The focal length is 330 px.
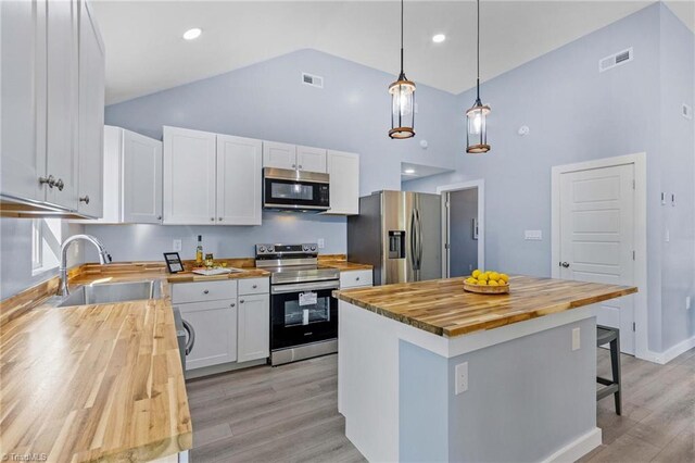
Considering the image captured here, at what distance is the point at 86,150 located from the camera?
151 centimetres

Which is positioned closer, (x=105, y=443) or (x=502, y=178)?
(x=105, y=443)

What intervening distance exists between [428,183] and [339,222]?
239cm

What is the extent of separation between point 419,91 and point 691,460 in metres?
4.89

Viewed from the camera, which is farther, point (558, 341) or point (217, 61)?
point (217, 61)

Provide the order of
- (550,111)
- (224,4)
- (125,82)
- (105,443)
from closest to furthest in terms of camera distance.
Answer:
(105,443), (224,4), (125,82), (550,111)

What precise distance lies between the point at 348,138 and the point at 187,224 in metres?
2.39

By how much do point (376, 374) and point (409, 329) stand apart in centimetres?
43

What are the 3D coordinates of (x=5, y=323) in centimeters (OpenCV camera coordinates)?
(-149, 40, 145)

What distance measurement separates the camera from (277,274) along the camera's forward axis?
11.1 ft

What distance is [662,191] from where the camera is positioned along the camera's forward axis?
3447mm

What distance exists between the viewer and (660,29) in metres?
3.38

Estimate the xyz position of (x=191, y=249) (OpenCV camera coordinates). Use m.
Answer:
(-1.67, 0.19, 3.58)

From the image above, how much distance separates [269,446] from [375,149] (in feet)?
12.5

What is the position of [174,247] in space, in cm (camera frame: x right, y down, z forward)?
(-181, 16, 349)

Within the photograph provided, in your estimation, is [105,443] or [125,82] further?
[125,82]

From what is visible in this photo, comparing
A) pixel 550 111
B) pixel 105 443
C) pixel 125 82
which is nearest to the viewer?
pixel 105 443

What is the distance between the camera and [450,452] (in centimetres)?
147

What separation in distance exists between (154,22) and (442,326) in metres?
2.69

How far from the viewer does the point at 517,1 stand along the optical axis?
11.1 feet

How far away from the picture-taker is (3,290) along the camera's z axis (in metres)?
1.50

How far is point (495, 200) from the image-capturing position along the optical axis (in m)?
4.96

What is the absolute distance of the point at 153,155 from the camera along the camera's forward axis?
3.09 m
